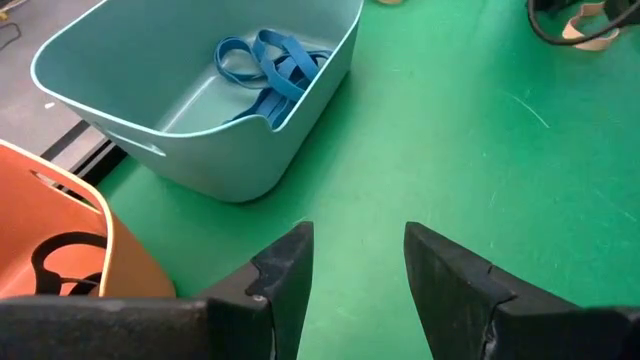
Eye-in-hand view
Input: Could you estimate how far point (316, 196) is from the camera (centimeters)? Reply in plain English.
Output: From the lens, point (316, 196) is about 29 cm away.
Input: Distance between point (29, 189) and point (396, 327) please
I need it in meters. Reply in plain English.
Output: A string stretched from point (29, 189) to point (396, 327) would measure 0.28 m.
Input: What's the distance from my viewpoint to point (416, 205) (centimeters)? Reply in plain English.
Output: In camera coordinates, point (416, 205) has a depth of 28 cm.
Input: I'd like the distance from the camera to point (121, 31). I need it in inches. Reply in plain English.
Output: In this image, the depth of point (121, 31) is roughly 11 in.
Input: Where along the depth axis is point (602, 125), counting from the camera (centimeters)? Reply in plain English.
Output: From where the picture was taken, point (602, 125) is about 32 cm away.
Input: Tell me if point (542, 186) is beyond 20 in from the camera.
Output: no
